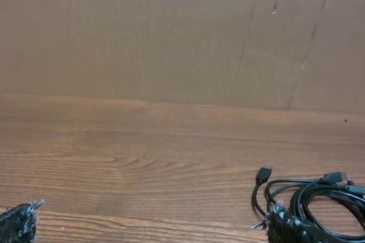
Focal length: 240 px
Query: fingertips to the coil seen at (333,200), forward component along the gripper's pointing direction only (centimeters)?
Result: 19.3 cm
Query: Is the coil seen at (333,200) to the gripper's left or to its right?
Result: right
